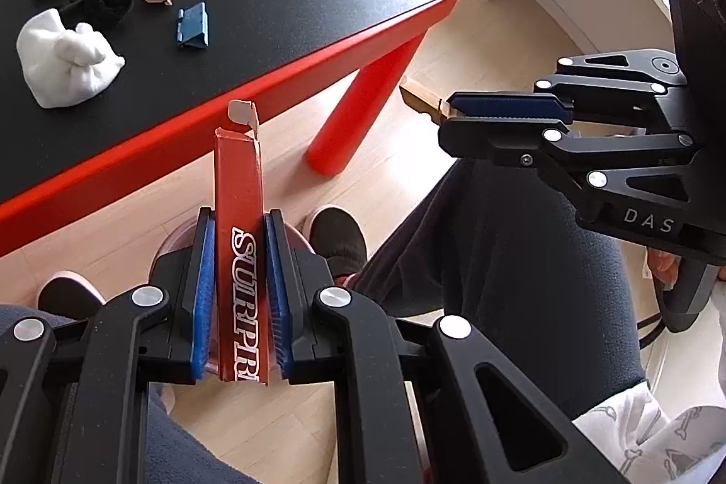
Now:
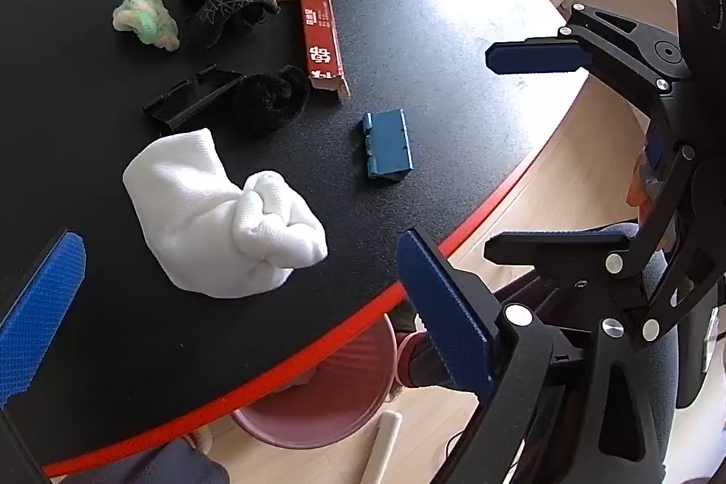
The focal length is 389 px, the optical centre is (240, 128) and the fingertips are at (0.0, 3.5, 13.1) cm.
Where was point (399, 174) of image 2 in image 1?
[198, 40]
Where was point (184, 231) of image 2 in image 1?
[39, 61]
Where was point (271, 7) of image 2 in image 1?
out of view
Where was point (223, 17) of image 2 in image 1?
out of view
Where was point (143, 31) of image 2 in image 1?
out of view
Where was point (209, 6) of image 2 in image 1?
out of view
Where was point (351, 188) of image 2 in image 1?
[171, 56]
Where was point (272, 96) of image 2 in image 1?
out of view
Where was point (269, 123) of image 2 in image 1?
[106, 17]
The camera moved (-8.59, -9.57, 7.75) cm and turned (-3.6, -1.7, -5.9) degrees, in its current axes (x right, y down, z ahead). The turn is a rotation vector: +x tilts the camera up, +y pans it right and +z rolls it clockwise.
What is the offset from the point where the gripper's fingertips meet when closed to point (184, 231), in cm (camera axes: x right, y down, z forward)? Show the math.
In image 1: (39, 61)
Lens distortion: too large to triangulate
Estimated depth: about 12.0 cm
Right of the camera = (x - centre x) * depth / focal length = (184 - 240) * 12.0 / 389 = -1.7 cm
Down from the camera = (y - centre y) * depth / focal length = (231 - 128) * 12.0 / 389 = 3.2 cm
Offset = (right, down, depth) - fingertips = (-1.7, 3.2, 12.0) - (0.0, 3.5, 13.1) = (-1.7, -0.3, -1.1) cm
Would closing now pinch that exact spot? yes
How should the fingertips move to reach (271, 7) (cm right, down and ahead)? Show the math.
In image 1: out of view, so can't triangulate
Estimated depth: about 17.9 cm
Right of the camera: about 1.5 cm
Down from the camera: about -5.7 cm
Offset = (right, down, depth) - fingertips = (1.5, -5.7, 17.9) - (0.0, 3.5, 13.1) = (1.5, -9.2, 4.8) cm
Would closing now pinch that exact spot? no
